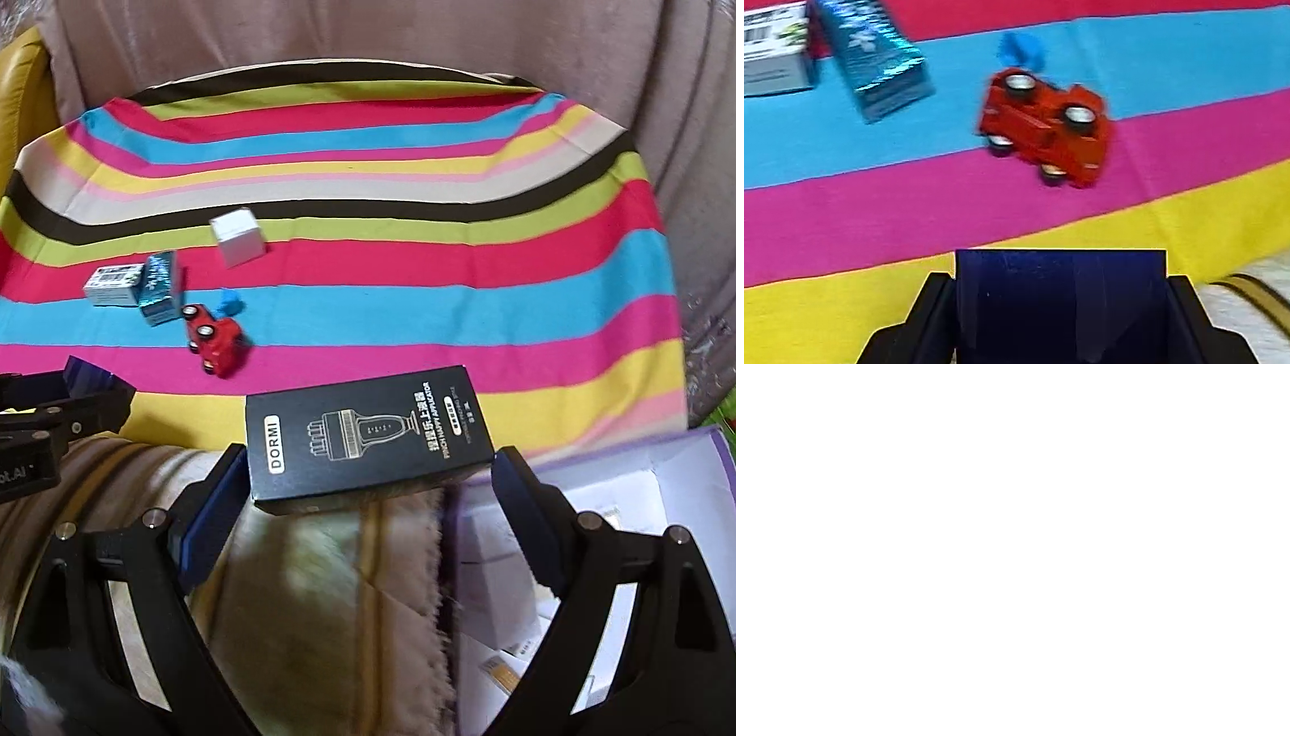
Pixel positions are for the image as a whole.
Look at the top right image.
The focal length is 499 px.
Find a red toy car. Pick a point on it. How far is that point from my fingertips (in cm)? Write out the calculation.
Where the fingertips would meet: pixel (1054, 282), depth ≈ 13.1 cm
Red toy car: pixel (1047, 125), depth ≈ 19.1 cm
Ahead = object depth - fingertip depth = 19.1 - 13.1 = 6.0 cm
Right of the fingertips ≈ -0.3 cm
Down from the fingertips ≈ -4.5 cm
Total distance = √(ahead² + right² + down²) = √(6.0² + (-0.3)² + (-4.5)²) = 7.5 cm
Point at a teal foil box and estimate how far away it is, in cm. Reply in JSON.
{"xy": [868, 43], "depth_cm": 19.4}
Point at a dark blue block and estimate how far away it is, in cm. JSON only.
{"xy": [1060, 307], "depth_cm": 10.2}
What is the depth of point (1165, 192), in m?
0.219
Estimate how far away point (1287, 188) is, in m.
0.233
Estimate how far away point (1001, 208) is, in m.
0.201
